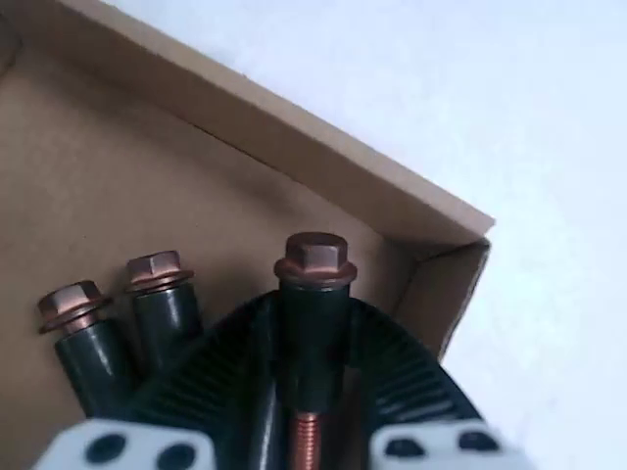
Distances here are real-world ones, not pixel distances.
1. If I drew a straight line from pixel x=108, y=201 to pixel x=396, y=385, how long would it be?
4.2 inches
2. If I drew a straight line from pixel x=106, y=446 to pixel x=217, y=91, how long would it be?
3.2 inches
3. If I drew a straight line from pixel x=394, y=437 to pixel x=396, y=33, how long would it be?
5.6 inches
